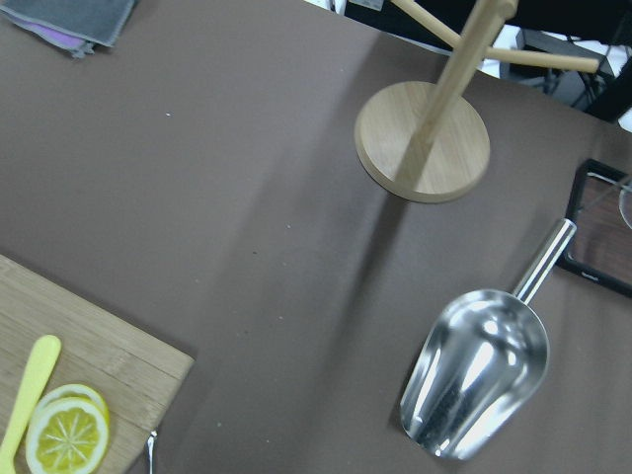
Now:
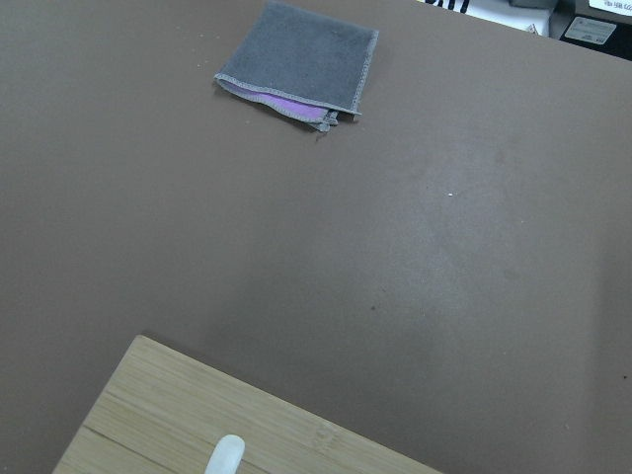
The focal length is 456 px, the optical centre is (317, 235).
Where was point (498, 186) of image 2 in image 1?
[210, 110]
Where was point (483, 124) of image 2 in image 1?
[215, 62]
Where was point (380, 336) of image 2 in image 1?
[79, 211]
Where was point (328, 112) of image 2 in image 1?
[85, 42]
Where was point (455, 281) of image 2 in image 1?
[151, 177]
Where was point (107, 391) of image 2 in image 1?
out of view
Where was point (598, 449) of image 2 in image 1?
[218, 296]
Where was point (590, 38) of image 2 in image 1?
[368, 4]
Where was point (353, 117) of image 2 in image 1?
[107, 49]
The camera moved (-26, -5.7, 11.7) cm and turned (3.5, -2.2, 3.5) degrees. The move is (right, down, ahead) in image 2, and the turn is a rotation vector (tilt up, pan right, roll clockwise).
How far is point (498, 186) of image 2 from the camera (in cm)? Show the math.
In image 1: (210, 110)
Lens distortion: small
Corrected for the turn = (210, 110) rotated by (-3.5, 2.2, -3.5) degrees = (223, 146)
Shift in x = 223 - 498 = -275 px
Pixels from centre = 223 - 317 = -94 px
Depth = (focal length * move right - pixels from centre * move ahead) / shift = (456 * (-26) - (-94) * 11.7) / (-275) = (-11856 - (-1099.8)) / (-275) = -10756.2 / (-275) = 39.1 cm
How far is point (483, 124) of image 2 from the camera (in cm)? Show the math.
In image 1: (215, 62)
Lens distortion: small
Corrected for the turn = (215, 62) rotated by (-3.5, 2.2, -3.5) degrees = (226, 100)
Shift in x = 226 - 483 = -257 px
Pixels from centre = 226 - 317 = -91 px
Depth = (focal length * move right - pixels from centre * move ahead) / shift = (456 * (-26) - (-91) * 11.7) / (-257) = (-11856 - (-1064.7)) / (-257) = -10791.3 / (-257) = 42.0 cm
